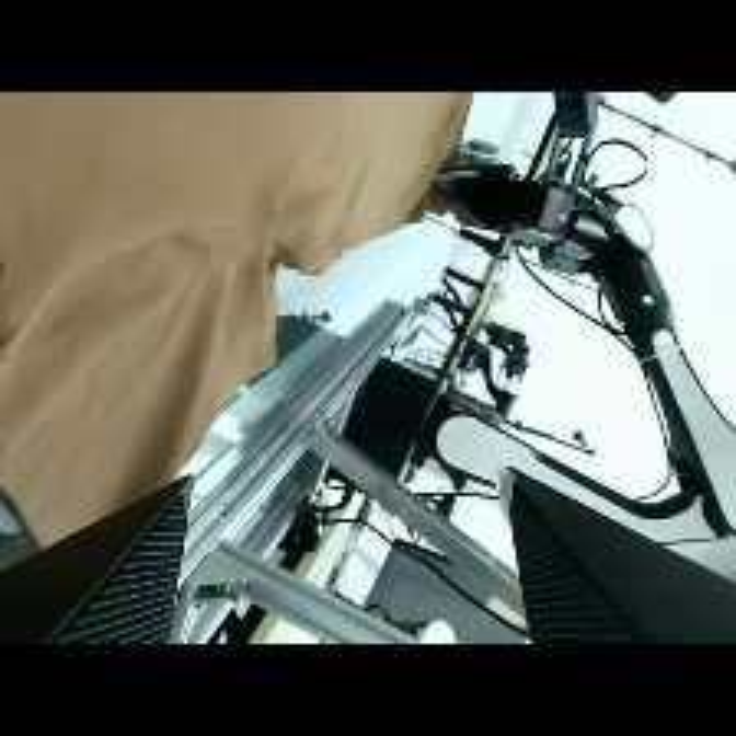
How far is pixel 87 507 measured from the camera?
1.013 feet

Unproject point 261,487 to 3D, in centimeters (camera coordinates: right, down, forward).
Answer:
(-5.8, 7.7, 56.0)

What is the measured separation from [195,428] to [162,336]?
0.070 meters

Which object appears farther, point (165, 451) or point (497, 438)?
point (497, 438)

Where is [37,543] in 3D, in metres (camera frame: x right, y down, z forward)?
(-0.110, 0.059, 0.283)

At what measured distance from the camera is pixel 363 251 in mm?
650

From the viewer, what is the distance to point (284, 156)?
1.105ft

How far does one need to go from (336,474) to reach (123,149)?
616 millimetres

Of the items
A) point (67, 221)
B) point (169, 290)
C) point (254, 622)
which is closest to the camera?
point (67, 221)

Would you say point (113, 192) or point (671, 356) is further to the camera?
point (671, 356)

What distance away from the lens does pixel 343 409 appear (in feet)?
2.421

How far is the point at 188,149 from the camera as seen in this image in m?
0.255

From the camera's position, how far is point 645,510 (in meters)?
0.724

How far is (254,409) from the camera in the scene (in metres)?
0.529

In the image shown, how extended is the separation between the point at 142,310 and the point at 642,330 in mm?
558

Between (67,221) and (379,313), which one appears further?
(379,313)

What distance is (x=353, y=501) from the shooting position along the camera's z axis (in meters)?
0.887

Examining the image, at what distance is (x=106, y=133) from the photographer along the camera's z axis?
20.8 centimetres

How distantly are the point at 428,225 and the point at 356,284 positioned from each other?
27.5 centimetres

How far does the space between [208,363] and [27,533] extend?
0.111 m

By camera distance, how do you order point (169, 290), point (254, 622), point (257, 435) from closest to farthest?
1. point (169, 290)
2. point (257, 435)
3. point (254, 622)

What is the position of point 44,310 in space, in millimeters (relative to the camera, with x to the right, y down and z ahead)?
(-83, -19, 219)

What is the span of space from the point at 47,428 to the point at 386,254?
1.720ft
